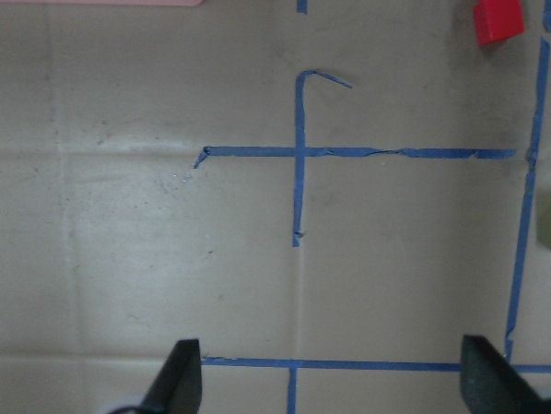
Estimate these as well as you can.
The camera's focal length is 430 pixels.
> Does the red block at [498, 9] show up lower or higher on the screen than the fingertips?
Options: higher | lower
higher
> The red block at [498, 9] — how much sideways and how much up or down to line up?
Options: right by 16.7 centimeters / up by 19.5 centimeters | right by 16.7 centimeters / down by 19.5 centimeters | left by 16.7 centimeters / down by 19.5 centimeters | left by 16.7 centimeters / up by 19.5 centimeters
right by 16.7 centimeters / up by 19.5 centimeters
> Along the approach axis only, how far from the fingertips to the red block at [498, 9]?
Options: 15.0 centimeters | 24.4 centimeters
24.4 centimeters
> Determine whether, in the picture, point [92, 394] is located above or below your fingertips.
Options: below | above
below
